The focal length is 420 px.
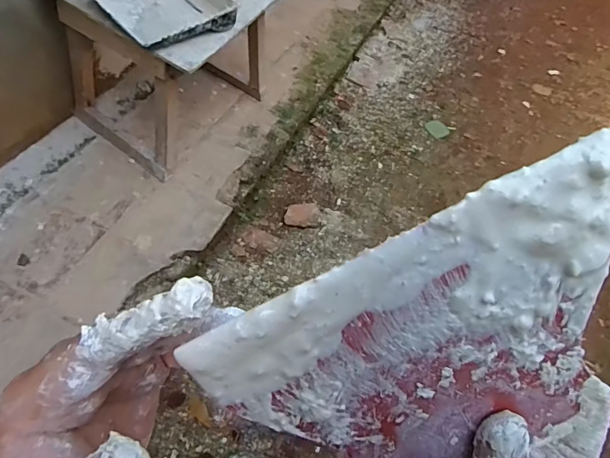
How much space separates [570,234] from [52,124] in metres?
1.806

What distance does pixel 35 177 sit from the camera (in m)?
1.482

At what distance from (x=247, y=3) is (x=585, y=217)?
1591mm

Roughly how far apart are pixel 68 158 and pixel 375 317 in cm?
171.5

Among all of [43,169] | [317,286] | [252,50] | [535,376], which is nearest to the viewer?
[317,286]

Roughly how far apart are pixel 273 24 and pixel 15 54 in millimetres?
1425

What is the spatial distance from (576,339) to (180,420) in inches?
53.51

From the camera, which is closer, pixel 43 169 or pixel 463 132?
pixel 43 169

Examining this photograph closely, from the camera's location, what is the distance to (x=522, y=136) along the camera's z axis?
97.46 inches

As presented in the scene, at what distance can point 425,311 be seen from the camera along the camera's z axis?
0.115 metres

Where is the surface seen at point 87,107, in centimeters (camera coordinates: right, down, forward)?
(-83.7, -46.8, 165.2)

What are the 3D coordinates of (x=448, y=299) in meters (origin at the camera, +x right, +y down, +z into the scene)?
(0.040, 0.020, 0.114)

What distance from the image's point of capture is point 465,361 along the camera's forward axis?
0.124m

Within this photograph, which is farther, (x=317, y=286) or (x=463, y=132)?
(x=463, y=132)

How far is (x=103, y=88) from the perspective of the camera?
69.40 inches

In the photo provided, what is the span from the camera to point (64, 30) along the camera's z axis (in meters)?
1.409

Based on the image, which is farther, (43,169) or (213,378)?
(43,169)

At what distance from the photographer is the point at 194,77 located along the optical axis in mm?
1926

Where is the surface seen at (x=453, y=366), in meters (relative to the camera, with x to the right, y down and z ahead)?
(0.045, 0.042, 0.125)

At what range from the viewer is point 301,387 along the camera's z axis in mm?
121

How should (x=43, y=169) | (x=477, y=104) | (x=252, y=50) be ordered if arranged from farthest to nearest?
(x=477, y=104)
(x=252, y=50)
(x=43, y=169)

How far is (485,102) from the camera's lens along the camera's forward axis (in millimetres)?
2584

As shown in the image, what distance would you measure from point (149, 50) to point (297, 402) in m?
1.314
